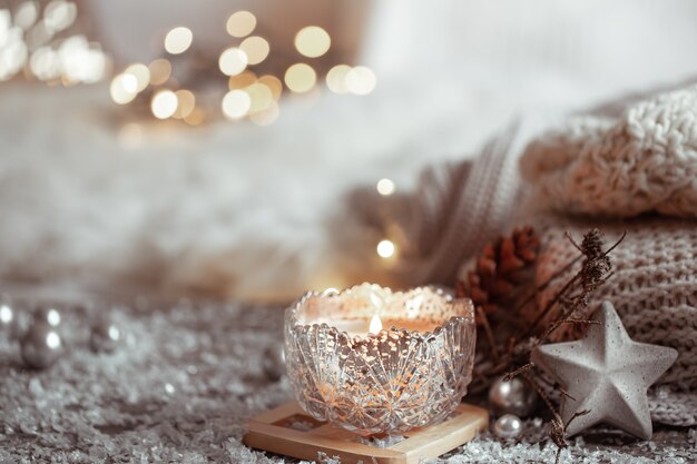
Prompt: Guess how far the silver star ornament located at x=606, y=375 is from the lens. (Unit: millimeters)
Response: 676

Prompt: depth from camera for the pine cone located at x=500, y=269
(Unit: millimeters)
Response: 785

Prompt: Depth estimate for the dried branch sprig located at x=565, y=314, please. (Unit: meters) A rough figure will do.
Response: 0.70

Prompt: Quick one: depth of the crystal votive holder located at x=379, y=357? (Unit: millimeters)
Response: 654

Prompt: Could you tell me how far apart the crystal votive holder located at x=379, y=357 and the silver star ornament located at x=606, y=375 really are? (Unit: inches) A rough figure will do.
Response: 5

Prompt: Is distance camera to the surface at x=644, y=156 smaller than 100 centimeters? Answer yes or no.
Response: Yes

